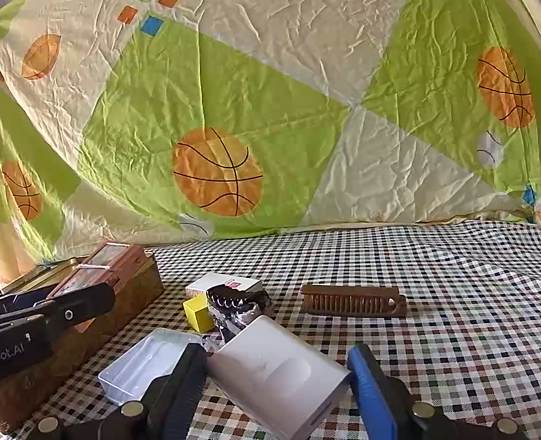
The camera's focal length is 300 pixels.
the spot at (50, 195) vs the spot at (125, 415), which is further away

The spot at (50, 195).

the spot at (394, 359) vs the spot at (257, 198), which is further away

The spot at (257, 198).

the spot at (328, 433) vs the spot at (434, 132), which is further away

The spot at (434, 132).

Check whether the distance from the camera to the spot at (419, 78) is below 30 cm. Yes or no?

No.

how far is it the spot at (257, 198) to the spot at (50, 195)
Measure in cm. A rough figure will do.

48 cm.

